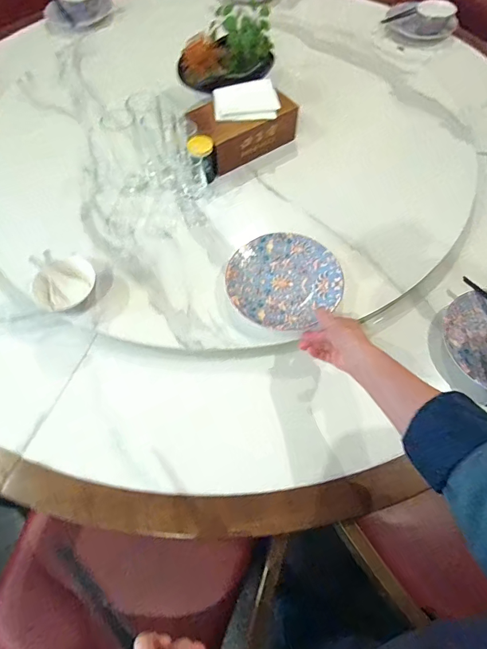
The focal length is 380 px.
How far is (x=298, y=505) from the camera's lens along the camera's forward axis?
57.6 centimetres

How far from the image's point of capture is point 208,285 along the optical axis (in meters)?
0.720

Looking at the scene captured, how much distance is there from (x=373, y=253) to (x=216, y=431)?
0.450 m

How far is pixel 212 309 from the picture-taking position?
2.285 feet

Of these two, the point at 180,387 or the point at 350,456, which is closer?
the point at 350,456

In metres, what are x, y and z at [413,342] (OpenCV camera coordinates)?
(0.311, 0.033, 0.703)

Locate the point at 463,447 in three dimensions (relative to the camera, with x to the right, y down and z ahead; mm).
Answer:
(231, 129, 403)

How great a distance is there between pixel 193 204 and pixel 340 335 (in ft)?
1.474

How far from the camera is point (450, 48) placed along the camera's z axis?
1128 mm

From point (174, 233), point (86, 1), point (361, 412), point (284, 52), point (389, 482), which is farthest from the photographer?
point (86, 1)

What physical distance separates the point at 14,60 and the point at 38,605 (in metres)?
1.360

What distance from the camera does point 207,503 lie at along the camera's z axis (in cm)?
58.0

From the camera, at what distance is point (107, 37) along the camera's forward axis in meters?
1.193

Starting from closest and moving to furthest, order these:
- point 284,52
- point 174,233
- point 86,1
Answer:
point 174,233
point 284,52
point 86,1

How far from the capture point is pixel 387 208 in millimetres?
783

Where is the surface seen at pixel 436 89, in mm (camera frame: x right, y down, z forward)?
(507, -619, 1012)

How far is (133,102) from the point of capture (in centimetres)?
78.9

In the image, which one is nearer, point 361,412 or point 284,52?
point 361,412

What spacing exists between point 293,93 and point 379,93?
9.20 inches

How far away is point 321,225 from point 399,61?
0.711 meters

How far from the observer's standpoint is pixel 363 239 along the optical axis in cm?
75.8

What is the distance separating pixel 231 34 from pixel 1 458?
0.924 m
